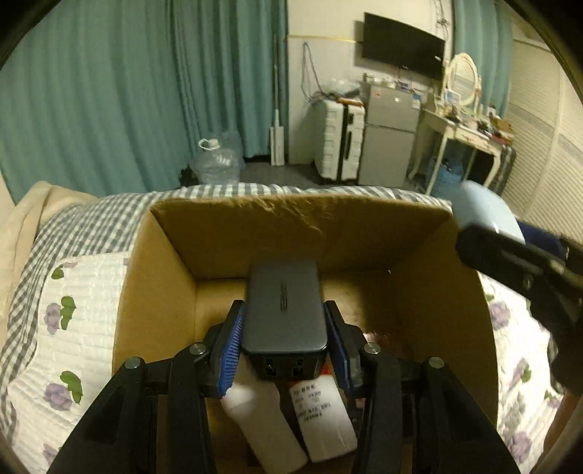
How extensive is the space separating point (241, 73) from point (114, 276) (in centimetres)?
183.8

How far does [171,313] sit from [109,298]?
0.13 meters

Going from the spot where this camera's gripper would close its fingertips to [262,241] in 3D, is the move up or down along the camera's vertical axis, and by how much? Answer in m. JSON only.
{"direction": "up", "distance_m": 0.041}

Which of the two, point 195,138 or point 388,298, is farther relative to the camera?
point 195,138

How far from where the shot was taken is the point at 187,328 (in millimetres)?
167

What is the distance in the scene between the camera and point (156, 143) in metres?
1.27

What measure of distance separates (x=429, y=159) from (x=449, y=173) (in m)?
0.33

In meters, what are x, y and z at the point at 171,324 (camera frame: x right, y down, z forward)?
(-0.079, 0.053, 0.139)

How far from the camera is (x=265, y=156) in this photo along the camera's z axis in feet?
6.47

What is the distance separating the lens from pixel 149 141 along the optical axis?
118.9cm

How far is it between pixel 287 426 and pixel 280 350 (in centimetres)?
9.2

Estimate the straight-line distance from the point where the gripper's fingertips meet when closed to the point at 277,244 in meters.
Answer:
0.05

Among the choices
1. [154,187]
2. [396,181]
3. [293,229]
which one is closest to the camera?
[293,229]

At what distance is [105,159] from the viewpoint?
82.4 cm

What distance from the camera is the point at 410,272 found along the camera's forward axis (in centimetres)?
19.3

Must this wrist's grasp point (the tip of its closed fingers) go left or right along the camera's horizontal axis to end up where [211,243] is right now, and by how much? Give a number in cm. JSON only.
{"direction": "left", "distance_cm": 5.1}

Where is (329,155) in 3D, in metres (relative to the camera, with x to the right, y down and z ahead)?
(0.322, -0.645, 1.438)

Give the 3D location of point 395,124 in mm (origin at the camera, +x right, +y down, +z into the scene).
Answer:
(773, -864, 1237)

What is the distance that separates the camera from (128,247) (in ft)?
0.79

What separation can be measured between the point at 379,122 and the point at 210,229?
1.55 metres

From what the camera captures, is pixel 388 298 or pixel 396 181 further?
pixel 396 181

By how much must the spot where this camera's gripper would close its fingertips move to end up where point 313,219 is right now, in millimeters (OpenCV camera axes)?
(20, -55, 17)

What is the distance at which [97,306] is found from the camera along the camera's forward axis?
0.606 feet

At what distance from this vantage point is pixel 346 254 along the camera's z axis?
7.45 inches

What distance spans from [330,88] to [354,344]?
1.70 m

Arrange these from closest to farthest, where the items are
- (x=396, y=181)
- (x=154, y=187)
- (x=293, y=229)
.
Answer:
(x=293, y=229), (x=154, y=187), (x=396, y=181)

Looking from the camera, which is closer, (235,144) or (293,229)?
(293,229)
